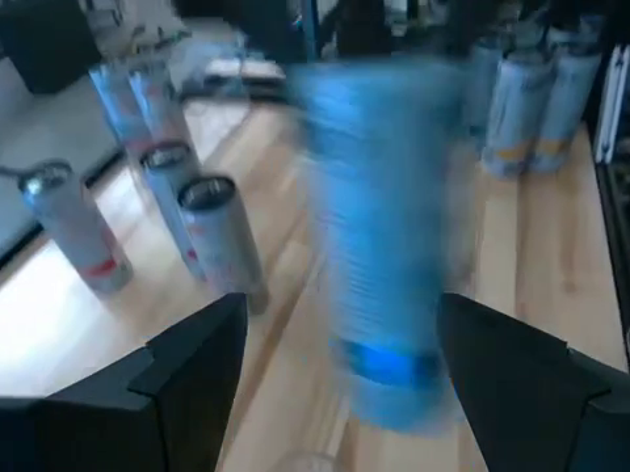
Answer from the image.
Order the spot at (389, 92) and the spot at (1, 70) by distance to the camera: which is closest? The spot at (389, 92), I think.
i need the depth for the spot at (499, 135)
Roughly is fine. 553mm from the camera.
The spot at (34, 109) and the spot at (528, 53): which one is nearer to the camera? the spot at (528, 53)
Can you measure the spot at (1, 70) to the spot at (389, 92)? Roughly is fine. Roughly 4345mm in a straight line.
